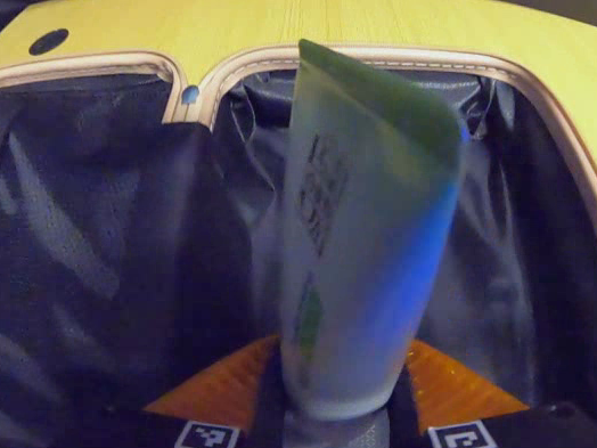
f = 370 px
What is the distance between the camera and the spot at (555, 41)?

It's about 34.8 centimeters away.

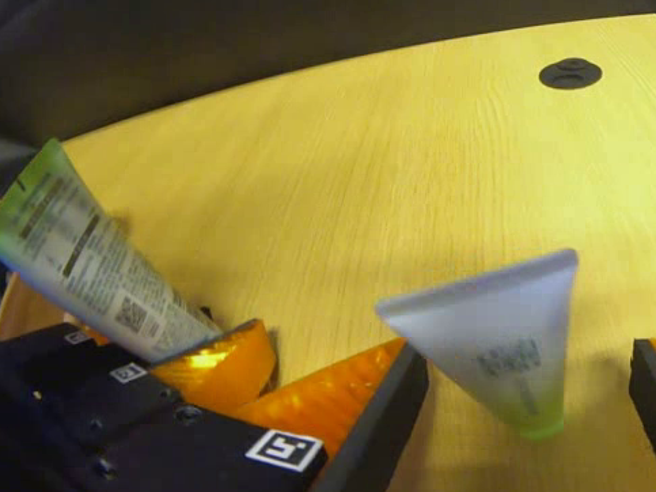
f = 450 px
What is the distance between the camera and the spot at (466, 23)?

It's about 38.8 centimeters away.

